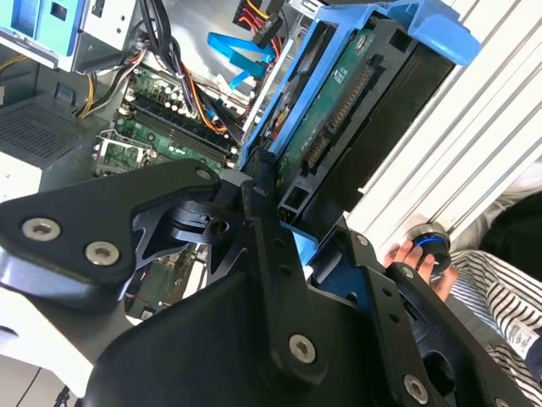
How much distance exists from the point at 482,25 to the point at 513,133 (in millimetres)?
153

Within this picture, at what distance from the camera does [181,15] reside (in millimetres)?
393

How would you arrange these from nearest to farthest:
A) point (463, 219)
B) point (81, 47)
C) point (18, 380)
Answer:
point (81, 47), point (463, 219), point (18, 380)

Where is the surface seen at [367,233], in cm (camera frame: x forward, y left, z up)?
(54.1, -15.8, -5.2)

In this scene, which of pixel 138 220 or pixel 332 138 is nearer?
pixel 138 220

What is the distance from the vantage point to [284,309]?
0.073 meters

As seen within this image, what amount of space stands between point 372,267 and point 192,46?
0.386m

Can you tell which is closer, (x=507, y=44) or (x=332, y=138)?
(x=332, y=138)

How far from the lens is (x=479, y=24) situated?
0.389m

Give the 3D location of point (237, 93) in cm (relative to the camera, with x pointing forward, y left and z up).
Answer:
(42.4, 4.1, 13.5)

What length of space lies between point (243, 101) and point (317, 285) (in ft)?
1.107

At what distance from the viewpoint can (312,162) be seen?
0.122 m

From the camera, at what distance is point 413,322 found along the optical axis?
0.111 meters

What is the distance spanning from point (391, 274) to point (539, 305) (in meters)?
0.679

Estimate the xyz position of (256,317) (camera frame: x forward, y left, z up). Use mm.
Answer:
(73, 3, -25)

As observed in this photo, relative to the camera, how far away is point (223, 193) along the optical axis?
0.394ft

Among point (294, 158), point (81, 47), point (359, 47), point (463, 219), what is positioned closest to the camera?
point (359, 47)

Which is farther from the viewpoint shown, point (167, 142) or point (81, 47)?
point (167, 142)

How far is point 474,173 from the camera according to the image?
480 millimetres

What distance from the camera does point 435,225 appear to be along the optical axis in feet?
1.714

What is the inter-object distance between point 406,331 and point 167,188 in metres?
0.075

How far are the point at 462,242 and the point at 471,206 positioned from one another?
27.6 cm

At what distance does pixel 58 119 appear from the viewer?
40.2cm
